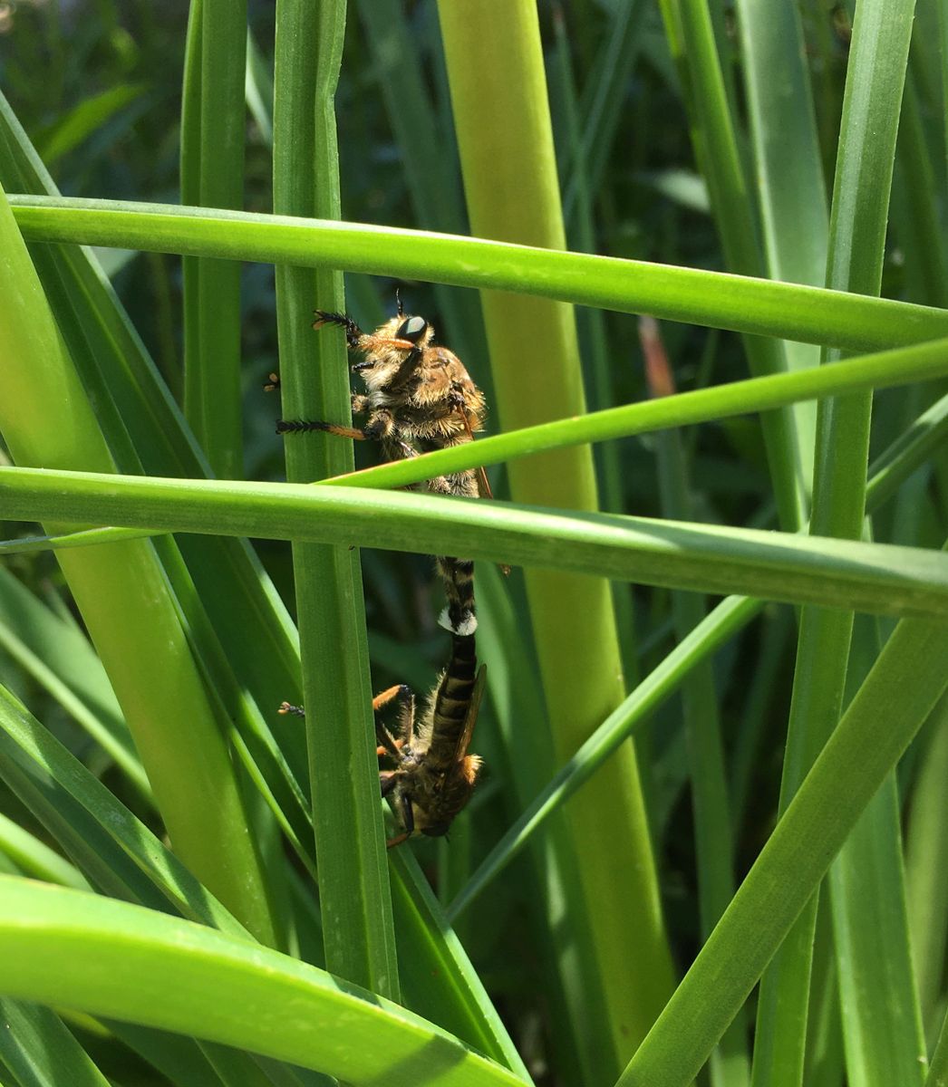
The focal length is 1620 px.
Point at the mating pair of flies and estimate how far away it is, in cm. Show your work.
Position in the image: (411, 429)
Edge pixels: (398, 299), (441, 833)
Span in pixels = sqrt((441 - 398)^2 + (833 - 299)^2) = 536 px
Real span: about 4.7 cm
Depth = focal length * real span / span in pixels = 1620 * 4.7 / 536 = 14.2 cm
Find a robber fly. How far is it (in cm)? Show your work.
Position in the image: (414, 420)
Edge pixels: (379, 326), (476, 626)
Span in pixels = sqrt((476 - 379)^2 + (626 - 326)^2) = 315 px
Real span: about 2.8 cm
Depth = focal length * real span / span in pixels = 1620 * 2.8 / 315 = 14.4 cm
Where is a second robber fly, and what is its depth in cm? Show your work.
Position in the image: (430, 746)
Edge pixels: (397, 844), (458, 636)
Span in pixels = sqrt((458 - 397)^2 + (844 - 636)^2) = 217 px
Real span: about 1.8 cm
Depth = focal length * real span / span in pixels = 1620 * 1.8 / 217 = 13.4 cm
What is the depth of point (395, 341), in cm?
13.9
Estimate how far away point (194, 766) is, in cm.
9.9
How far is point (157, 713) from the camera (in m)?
0.098
